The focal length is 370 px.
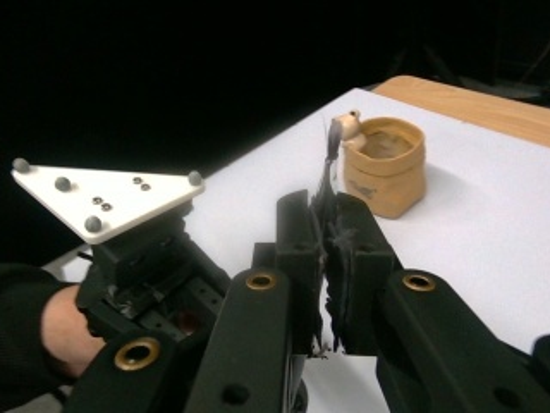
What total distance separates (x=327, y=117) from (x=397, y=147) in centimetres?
19.9

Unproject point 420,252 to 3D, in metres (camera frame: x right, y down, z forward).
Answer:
(0.133, 0.042, 0.339)

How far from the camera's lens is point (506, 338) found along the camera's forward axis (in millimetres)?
264

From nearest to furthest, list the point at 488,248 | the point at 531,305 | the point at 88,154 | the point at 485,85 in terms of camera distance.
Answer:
the point at 531,305, the point at 488,248, the point at 88,154, the point at 485,85

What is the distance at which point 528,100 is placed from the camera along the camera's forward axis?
55.47 inches

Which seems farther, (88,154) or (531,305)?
(88,154)

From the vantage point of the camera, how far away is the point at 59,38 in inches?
32.20

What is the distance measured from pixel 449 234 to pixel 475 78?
1457 mm

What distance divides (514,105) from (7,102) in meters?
0.953

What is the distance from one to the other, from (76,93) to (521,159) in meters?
0.902

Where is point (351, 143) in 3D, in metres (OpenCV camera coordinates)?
(0.073, -0.060, 0.355)

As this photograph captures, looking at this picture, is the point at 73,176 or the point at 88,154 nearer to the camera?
the point at 73,176

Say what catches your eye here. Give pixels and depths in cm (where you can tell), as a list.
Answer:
- tan pouch (385,169): 33.6 cm
- rod (332,150)

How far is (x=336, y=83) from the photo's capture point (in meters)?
1.347

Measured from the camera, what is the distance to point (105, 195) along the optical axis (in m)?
0.173

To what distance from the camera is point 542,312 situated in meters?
0.270

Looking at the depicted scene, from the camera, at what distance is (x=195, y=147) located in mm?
1113

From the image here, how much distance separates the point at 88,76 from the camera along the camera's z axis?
2.887 feet
